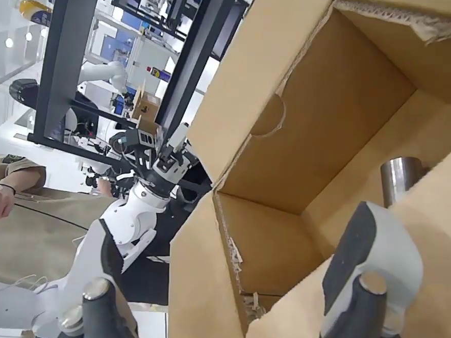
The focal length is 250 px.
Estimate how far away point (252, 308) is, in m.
0.22
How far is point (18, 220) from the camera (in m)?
0.61
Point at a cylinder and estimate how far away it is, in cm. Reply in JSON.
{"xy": [400, 173], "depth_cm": 23.2}
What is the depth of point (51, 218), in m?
0.66
